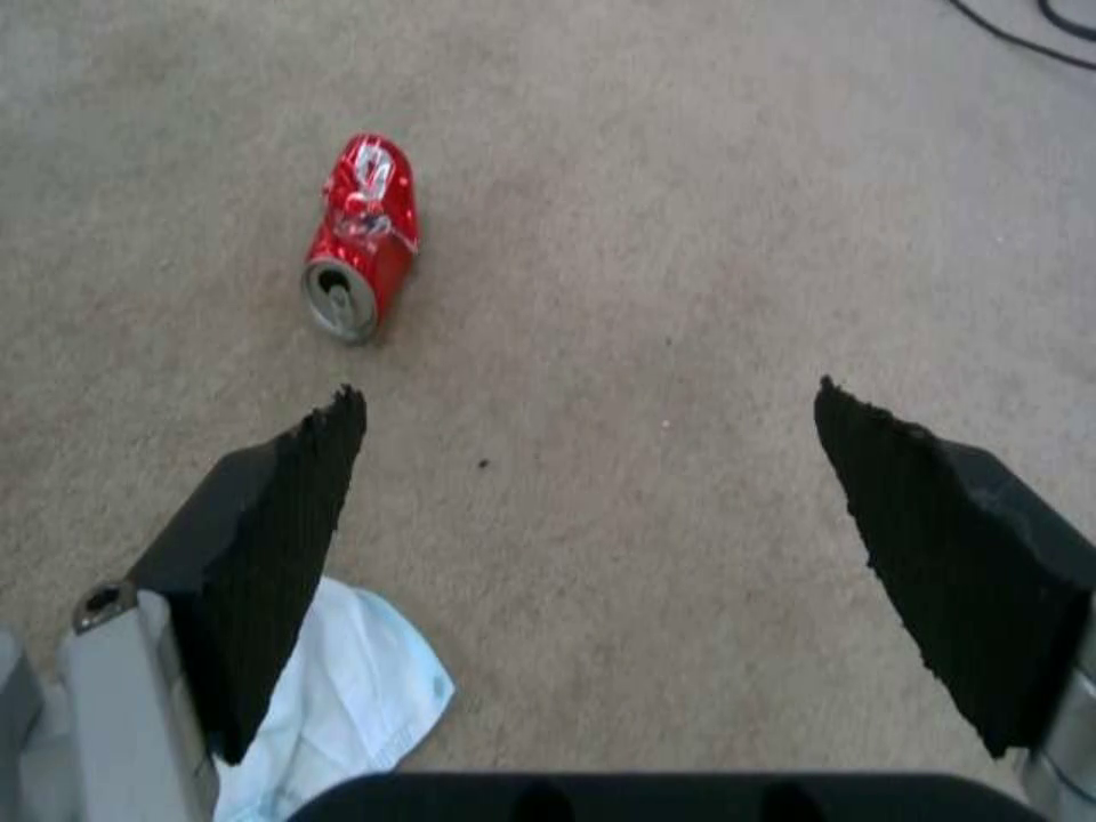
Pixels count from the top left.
1. Any idea how wide the crushed red can is in cm? Leave out the unit.
7.4
2. closer to camera: the crushed red can or the crumpled tissue?
crumpled tissue
